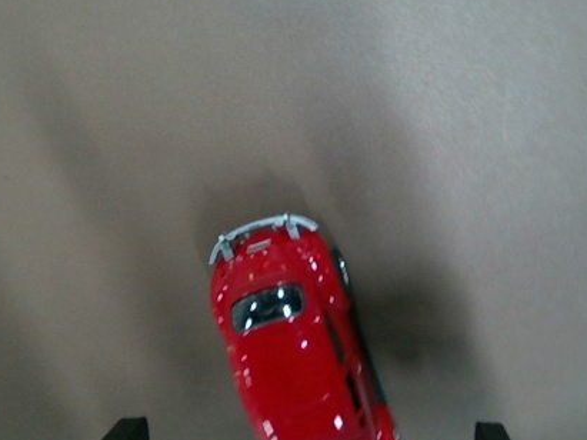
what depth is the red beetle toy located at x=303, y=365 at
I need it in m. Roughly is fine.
0.16 meters.
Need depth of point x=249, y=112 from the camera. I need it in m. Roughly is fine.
0.20 meters.
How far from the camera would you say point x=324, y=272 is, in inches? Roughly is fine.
7 inches.
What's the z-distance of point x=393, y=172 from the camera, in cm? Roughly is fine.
19 centimeters.
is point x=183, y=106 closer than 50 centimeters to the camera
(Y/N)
Y.
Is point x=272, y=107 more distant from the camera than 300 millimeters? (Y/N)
N.
